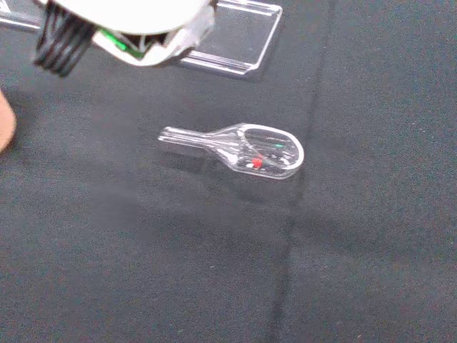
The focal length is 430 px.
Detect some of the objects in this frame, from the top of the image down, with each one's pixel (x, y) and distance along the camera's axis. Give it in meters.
clear plastic tray: [242, 36], 0.417 m
clear plastic scoop: [256, 150], 0.322 m

